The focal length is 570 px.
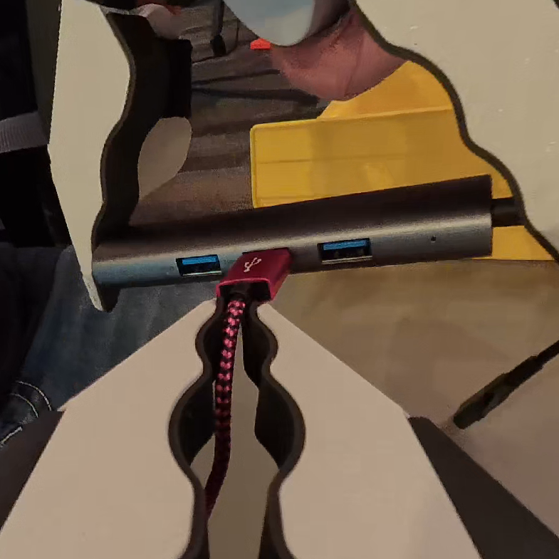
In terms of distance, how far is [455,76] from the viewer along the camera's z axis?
0.415 ft

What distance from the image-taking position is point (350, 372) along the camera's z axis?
105 mm

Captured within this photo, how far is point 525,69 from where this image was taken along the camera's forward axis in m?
0.12

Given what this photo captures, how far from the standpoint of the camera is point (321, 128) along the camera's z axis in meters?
0.35

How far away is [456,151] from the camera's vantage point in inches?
12.93

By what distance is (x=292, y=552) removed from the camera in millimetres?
68

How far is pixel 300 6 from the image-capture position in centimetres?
16.3
